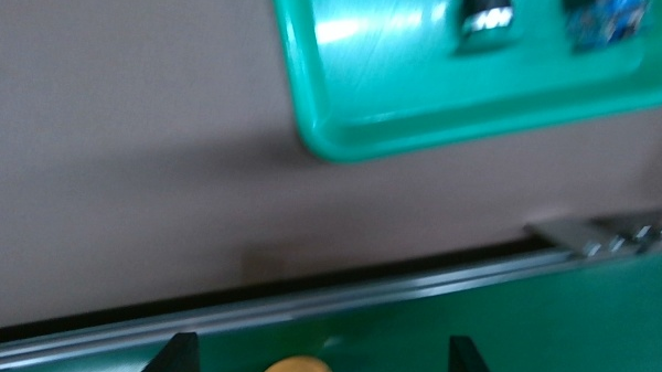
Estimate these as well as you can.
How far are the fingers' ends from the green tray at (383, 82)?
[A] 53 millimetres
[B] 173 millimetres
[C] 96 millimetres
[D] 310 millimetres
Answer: B
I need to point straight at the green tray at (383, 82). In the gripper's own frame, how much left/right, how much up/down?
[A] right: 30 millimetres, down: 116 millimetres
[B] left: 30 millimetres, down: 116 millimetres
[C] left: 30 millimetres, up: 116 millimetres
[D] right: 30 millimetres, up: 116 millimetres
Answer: D
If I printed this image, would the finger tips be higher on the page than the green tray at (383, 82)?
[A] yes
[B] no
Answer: B
